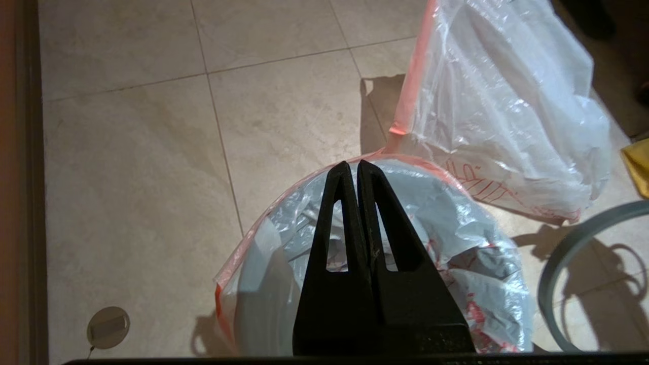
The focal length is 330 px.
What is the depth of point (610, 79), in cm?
75.0
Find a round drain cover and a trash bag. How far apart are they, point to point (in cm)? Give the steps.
Round drain cover: pixel (109, 325), depth ≈ 50.3 cm
Trash bag: pixel (499, 117), depth ≈ 44.7 cm
Difference in the image plane ≈ 64.8 cm
Depth difference = 50.3 - 44.7 = 5.6 cm
Total distance = sqrt(difference in the image plane^2 + depth difference^2) = sqrt(64.8^2 + 5.6^2) = 65.0 cm
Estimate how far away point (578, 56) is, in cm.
43.8
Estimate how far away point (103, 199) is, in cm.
57.3
